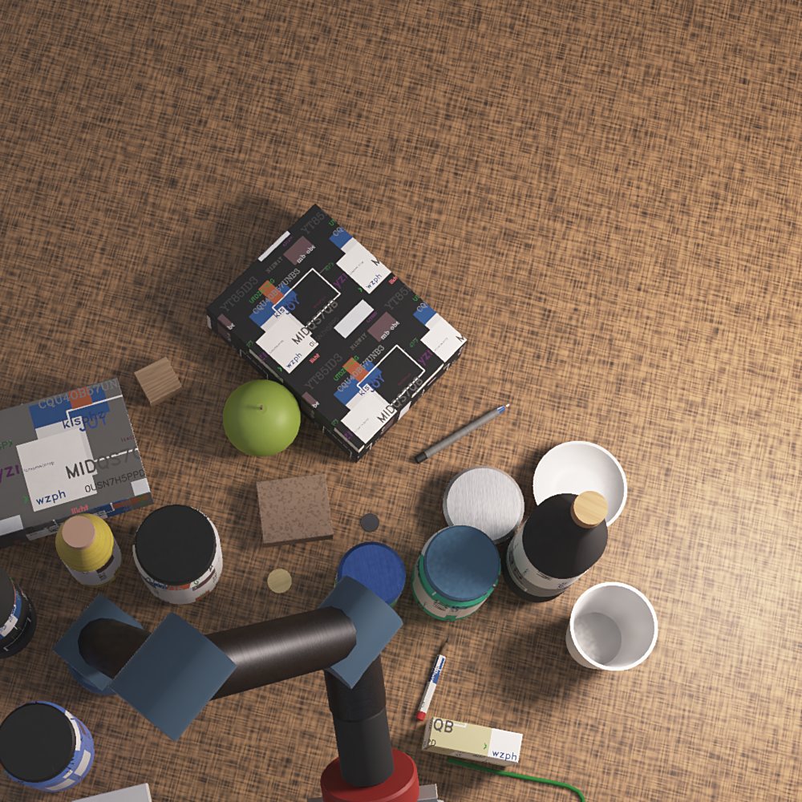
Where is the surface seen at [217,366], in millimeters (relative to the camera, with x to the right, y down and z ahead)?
(-195, -37, 1759)

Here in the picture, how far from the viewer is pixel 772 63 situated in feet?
6.254

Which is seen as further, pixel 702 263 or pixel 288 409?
pixel 702 263

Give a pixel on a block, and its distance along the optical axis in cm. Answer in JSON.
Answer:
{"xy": [158, 382], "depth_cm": 172.9}

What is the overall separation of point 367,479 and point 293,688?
0.230 m

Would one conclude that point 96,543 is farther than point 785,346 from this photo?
No

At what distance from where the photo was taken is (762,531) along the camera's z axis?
175.6cm

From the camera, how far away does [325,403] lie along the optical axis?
1694 mm

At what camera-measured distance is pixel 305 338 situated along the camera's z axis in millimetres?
1711

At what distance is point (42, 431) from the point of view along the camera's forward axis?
5.467ft

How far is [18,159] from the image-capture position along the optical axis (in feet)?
5.919

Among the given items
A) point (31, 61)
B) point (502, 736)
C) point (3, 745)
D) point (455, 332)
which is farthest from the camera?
point (31, 61)

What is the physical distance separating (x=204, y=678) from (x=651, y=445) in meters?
0.749

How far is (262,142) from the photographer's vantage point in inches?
72.11

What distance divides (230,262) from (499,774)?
61.2cm

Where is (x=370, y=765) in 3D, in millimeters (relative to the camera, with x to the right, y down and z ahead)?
(-25, 305, 1379)

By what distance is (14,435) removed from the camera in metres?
1.663

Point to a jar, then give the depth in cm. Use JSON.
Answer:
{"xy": [45, 747], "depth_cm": 149.3}

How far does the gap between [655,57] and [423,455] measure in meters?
0.549
